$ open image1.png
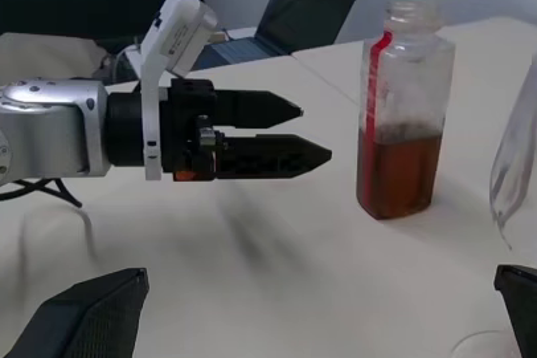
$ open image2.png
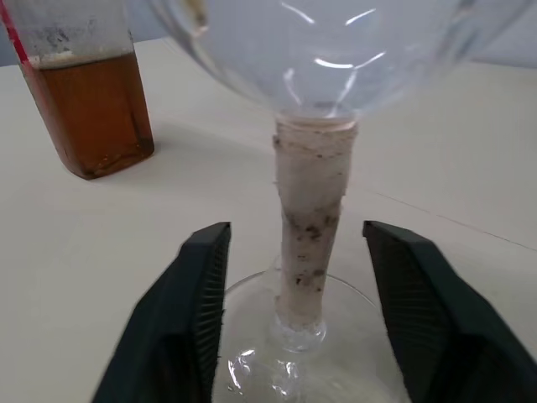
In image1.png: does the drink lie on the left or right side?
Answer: Right.
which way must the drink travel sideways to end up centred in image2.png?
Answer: Right.
